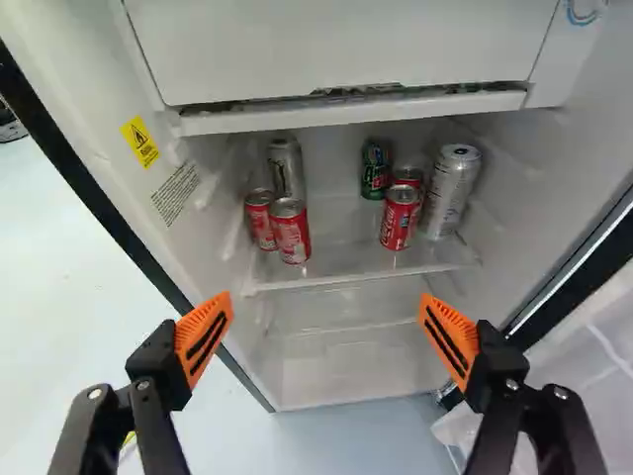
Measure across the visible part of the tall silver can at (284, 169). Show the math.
Actual size ≈ 5.9 cm
Opposite edges: (271, 171), (303, 167)
Size in the image = √((303 − 271)² + (171 − 167)²) = 32 px
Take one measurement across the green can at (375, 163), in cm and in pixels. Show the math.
Actual size ≈ 12.4 cm
Opposite edges: (374, 199), (377, 139)
Size in the image = √((377 − 374)² + (199 − 139)²) = 60 px
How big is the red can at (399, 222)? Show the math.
Actual size ≈ 11.0 cm
Opposite edges: (395, 249), (405, 185)
Size in the image = √((405 − 395)² + (249 − 185)²) = 65 px
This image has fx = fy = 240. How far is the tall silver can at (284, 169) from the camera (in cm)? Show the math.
Depth = focal length × actual size / size in the image = 240 × 5.9 / 32 = 44.2 cm
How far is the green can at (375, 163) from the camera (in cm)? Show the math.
Depth = focal length × actual size / size in the image = 240 × 12.4 / 60 = 49.6 cm
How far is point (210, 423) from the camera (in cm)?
55.0
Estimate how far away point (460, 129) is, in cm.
40.1
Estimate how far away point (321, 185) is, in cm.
56.1
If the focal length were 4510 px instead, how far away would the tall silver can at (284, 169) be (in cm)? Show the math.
Depth = focal length × actual size / size in the image = 4510 × 5.9 / 32 = 831.5 cm
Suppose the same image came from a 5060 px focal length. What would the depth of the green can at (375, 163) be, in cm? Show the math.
Depth = focal length × actual size / size in the image = 5060 × 12.4 / 60 = 1045.7 cm
